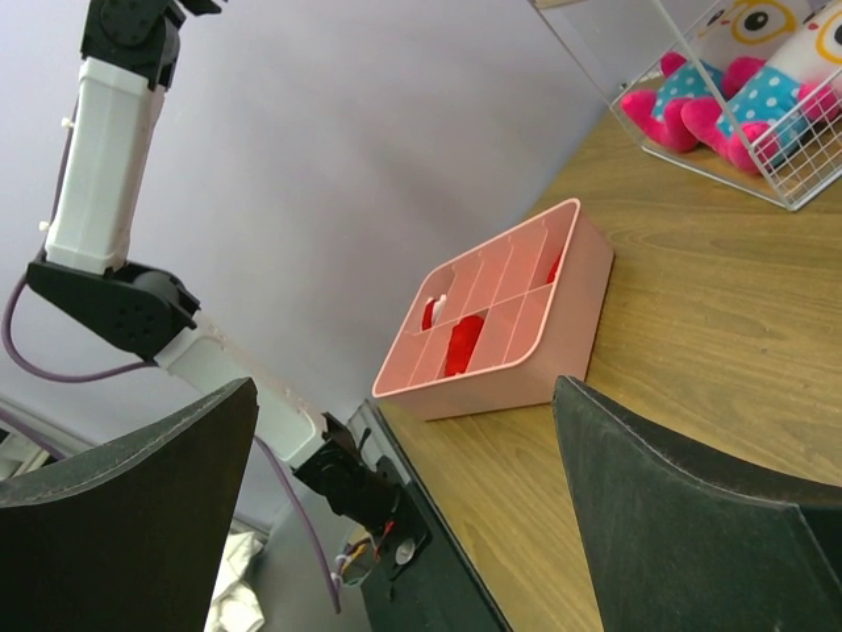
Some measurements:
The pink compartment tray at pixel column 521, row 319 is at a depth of 22.5 in.
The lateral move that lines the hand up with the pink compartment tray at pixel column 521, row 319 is 4.5 in to the right.
